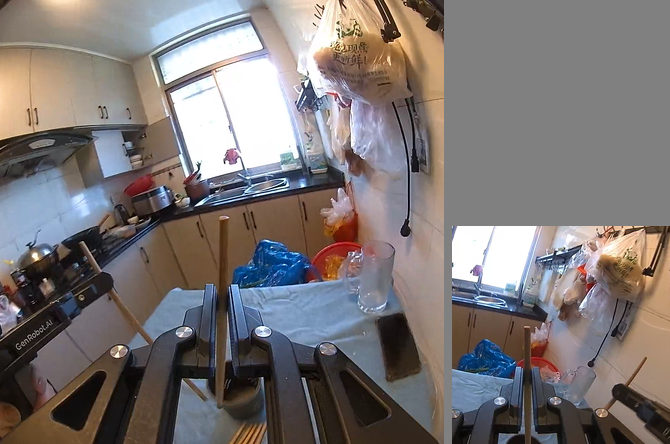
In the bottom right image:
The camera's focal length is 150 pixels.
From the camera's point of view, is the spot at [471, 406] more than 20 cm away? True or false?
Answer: True.
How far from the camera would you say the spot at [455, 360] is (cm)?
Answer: 123.9
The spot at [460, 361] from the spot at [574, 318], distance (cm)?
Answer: 78.0
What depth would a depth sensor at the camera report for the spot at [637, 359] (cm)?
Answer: 57.0
